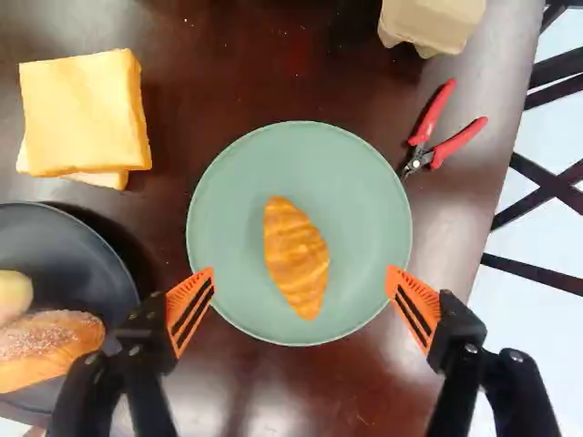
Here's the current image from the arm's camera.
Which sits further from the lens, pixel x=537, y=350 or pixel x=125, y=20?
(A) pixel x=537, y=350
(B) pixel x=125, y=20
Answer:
(A)
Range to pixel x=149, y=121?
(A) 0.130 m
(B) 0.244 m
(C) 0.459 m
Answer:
(B)
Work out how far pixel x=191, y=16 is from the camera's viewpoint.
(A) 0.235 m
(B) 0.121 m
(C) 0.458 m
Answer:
(A)
